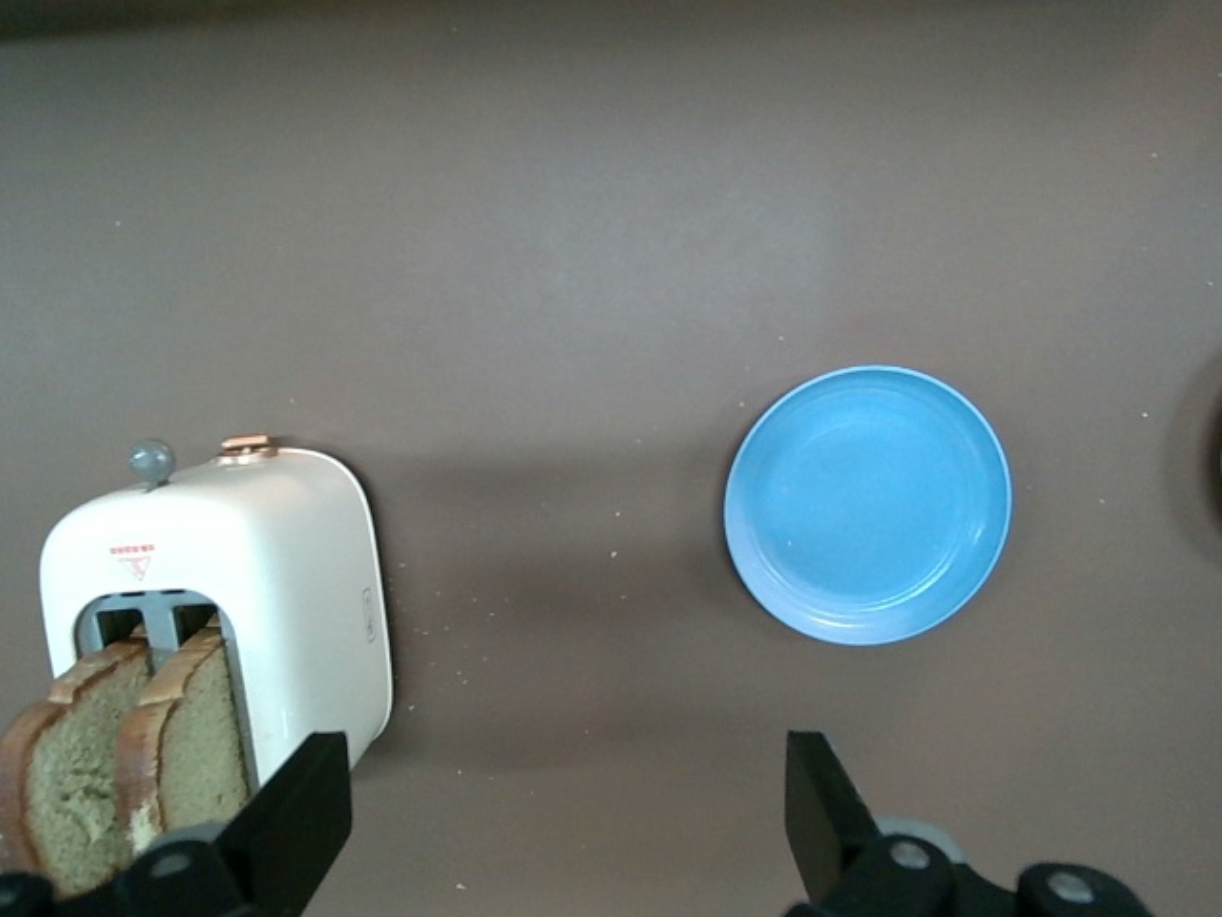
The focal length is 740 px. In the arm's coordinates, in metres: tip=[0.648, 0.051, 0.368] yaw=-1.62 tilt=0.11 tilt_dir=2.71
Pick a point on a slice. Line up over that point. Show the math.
Slice: at (62, 831)
Going straight down, the gripper lands at: (623, 456)
Gap right in the image ≈ -0.260 m
Gap up in the image ≈ -0.136 m
Image right, in the arm's axes = (cos(yaw), sin(yaw)) = (cos(-1.62), sin(-1.62)) = (-0.049, -0.999)
Image up, in the arm's axes = (-sin(yaw), cos(yaw)) = (0.999, -0.049)
Move = gap right × image right + gap up × image up = -0.260 × (-0.049, -0.999) + (-0.136) × (0.999, -0.049) = (-0.123, 0.266) m
Goal = tip + move = (0.648, 0.051) + (-0.123, 0.266) = (0.525, 0.317) m
Distance to move = √((-0.123)² + 0.266²) = 0.293 m
Lined up to begin with (within 0.02 m)? 0.293 ≥ 0.02, so no
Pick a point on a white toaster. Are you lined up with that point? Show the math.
White toaster: at (256, 535)
Going straight down, the gripper lands at: (623, 456)
Gap right in the image ≈ -0.193 m
Gap up in the image ≈ -0.013 m
Image right, in the arm's axes = (cos(yaw), sin(yaw)) = (cos(-1.62), sin(-1.62)) = (-0.049, -0.999)
Image up, in the arm's axes = (-sin(yaw), cos(yaw)) = (0.999, -0.049)
Move = gap right × image right + gap up × image up = -0.193 × (-0.049, -0.999) + (-0.013) × (0.999, -0.049) = (-0.004, 0.193) m
Goal = tip + move = (0.648, 0.051) + (-0.004, 0.193) = (0.644, 0.244) m
Distance to move = √((-0.004)² + 0.193²) = 0.193 m
Lined up (within 0.02 m)? 0.193 ≥ 0.02, so no
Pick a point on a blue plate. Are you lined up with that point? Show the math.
Blue plate: at (867, 491)
Going straight down, the gripper lands at: (623, 456)
Gap right in the image ≈ 0.174 m
Gap up in the image ≈ -0.027 m
Image right, in the arm's axes = (cos(yaw), sin(yaw)) = (cos(-1.62), sin(-1.62)) = (-0.049, -0.999)
Image up, in the arm's axes = (-sin(yaw), cos(yaw)) = (0.999, -0.049)
Move = gap right × image right + gap up × image up = 0.174 × (-0.049, -0.999) + (-0.027) × (0.999, -0.049) = (-0.035, -0.173) m
Goal = tip + move = (0.648, 0.051) + (-0.035, -0.173) = (0.613, -0.122) m
Distance to move = √((-0.035)² + (-0.173)²) = 0.177 m
Lined up (within 0.02 m)? 0.177 ≥ 0.02, so no
